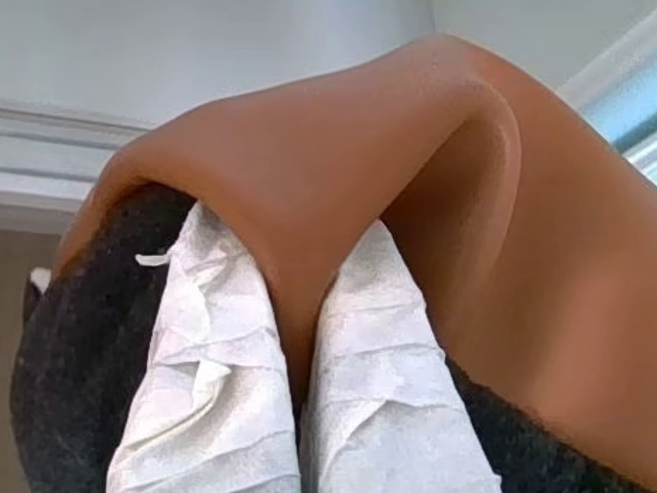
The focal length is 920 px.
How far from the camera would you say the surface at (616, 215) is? 5.6 inches, roughly.
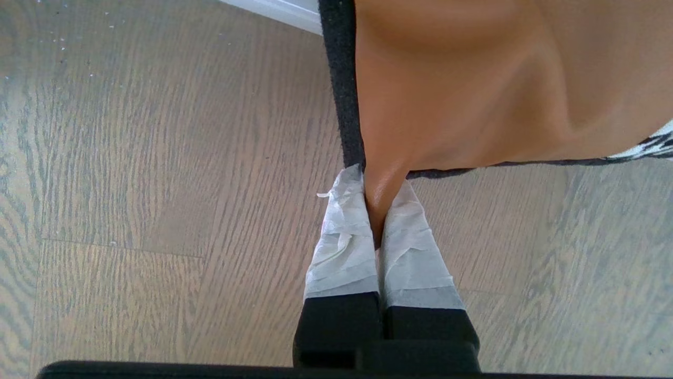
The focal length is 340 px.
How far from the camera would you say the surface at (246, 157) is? 12.0 inches, roughly.
